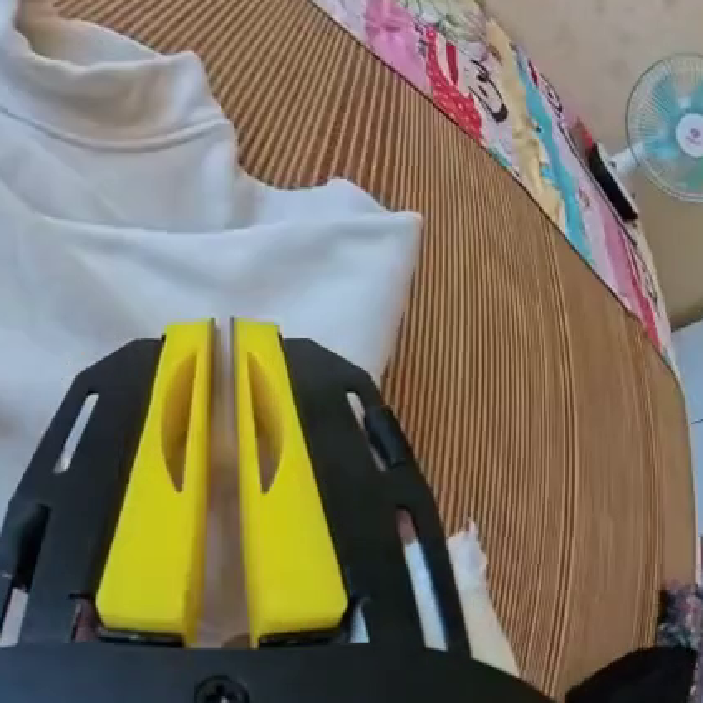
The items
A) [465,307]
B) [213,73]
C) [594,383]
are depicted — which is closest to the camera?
[213,73]

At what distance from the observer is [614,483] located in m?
0.619

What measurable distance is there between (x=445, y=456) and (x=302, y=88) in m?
0.350

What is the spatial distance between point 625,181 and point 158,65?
4.868 ft

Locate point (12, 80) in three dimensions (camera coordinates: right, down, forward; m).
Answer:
(-0.170, -0.147, 0.176)

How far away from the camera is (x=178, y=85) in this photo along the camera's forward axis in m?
0.259

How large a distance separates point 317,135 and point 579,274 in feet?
1.897

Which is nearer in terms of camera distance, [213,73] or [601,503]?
[213,73]

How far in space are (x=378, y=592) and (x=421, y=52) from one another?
2.746 feet

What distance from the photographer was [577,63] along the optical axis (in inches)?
50.01

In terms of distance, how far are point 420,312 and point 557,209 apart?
0.587m

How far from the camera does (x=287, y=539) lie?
0.070 m

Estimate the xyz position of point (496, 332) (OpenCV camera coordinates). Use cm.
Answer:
(15.1, -1.9, 48.4)

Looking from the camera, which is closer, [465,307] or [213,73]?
[213,73]

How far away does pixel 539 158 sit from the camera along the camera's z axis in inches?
34.70

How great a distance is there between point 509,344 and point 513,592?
244mm

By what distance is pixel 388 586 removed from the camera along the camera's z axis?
67 millimetres

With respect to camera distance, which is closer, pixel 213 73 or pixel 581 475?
pixel 213 73

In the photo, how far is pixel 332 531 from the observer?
0.240 feet

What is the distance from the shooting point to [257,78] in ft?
1.191

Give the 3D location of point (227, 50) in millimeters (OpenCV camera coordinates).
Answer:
(-94, -264, 350)

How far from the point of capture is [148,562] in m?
0.060

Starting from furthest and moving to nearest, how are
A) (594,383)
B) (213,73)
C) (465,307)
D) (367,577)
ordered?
(594,383) → (465,307) → (213,73) → (367,577)
